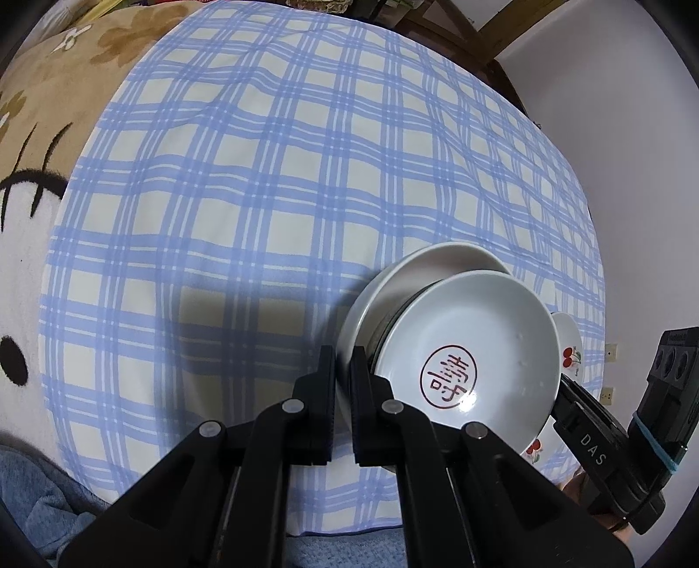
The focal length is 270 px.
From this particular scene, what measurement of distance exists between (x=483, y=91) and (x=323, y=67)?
0.263m

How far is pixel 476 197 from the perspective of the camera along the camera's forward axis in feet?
0.752

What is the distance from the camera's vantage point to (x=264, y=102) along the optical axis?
6.97 inches

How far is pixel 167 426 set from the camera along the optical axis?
126 mm

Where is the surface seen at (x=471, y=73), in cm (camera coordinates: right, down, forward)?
(82.3, -139.4, 121.6)

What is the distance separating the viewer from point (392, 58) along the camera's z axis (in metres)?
0.234

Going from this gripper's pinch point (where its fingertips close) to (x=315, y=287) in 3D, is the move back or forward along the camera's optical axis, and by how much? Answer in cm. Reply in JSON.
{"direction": "forward", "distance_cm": 4.1}

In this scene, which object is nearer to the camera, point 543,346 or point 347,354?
point 347,354

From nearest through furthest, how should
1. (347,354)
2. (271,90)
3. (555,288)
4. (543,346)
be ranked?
(347,354), (543,346), (271,90), (555,288)

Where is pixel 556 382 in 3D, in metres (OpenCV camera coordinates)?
(0.132, 0.061, 0.123)

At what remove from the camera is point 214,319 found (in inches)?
5.77

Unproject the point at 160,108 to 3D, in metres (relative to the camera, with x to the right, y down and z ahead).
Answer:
(-0.149, -0.142, 0.141)

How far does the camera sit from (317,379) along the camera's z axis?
95mm

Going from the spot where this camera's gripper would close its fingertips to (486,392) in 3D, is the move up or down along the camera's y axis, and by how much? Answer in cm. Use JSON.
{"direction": "down", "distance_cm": 3.5}

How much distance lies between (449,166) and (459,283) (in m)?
0.155

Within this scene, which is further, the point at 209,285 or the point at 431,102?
the point at 431,102

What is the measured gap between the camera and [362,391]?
87 millimetres

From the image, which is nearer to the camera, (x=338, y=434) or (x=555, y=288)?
(x=338, y=434)

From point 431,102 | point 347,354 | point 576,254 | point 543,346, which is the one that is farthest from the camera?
point 576,254

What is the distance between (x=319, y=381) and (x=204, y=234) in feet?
0.381

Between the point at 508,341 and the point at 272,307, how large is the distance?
0.494ft

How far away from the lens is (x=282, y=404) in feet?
0.253

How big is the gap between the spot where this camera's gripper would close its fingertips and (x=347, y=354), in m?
0.016

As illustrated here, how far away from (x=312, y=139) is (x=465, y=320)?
0.171m

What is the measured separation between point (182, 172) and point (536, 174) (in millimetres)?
435

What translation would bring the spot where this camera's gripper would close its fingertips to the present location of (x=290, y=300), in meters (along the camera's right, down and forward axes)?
(-0.034, -0.025, 0.035)

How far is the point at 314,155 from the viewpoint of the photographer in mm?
187
